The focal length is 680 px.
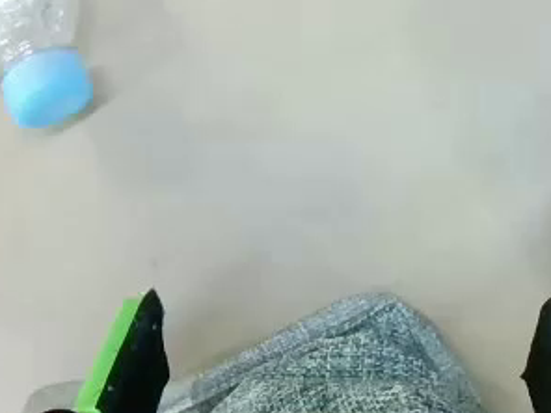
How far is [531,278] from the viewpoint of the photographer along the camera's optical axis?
230 mm

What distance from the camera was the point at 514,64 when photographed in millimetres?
231

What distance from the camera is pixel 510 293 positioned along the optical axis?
0.758 ft

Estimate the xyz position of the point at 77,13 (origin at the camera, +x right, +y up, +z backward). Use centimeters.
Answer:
(-8.2, 7.8, -26.0)

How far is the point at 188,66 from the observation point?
0.835ft

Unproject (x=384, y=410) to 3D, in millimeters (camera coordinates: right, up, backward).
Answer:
(24, -46, -145)

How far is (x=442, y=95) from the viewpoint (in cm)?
23.6

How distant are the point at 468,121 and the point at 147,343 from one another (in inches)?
5.86

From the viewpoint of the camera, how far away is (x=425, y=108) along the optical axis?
0.24 m

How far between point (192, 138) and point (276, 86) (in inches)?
1.48

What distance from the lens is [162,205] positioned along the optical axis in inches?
10.09

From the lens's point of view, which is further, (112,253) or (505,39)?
(112,253)

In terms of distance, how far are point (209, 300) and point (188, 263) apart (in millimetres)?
16

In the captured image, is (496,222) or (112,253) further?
(112,253)

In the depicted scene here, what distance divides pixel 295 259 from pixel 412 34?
9.3cm

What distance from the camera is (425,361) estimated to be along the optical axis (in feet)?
0.75

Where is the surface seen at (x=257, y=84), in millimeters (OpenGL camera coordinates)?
(-7, 45, -249)

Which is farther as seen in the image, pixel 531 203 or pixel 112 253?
pixel 112 253

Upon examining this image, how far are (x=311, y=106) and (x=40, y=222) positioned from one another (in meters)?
0.12

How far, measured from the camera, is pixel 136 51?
0.26 metres

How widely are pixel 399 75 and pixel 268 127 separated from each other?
0.170 ft
